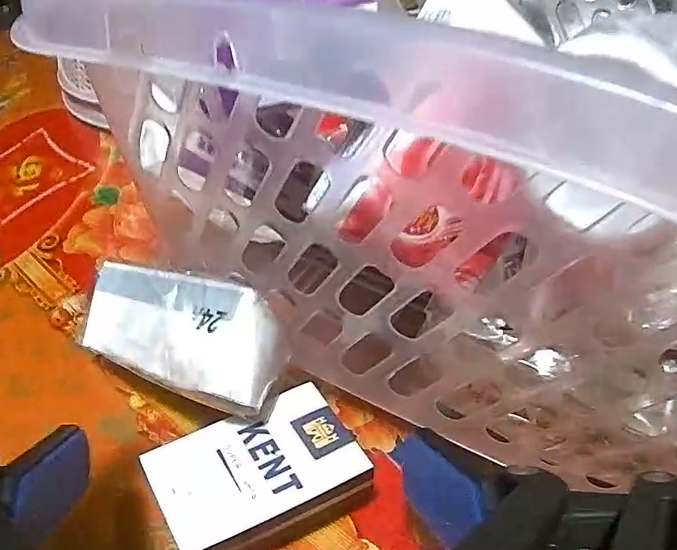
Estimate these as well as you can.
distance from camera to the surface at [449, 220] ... 12.6cm
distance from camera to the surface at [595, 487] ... 15.5cm
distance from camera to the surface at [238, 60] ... 10.6cm
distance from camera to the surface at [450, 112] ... 9.1cm
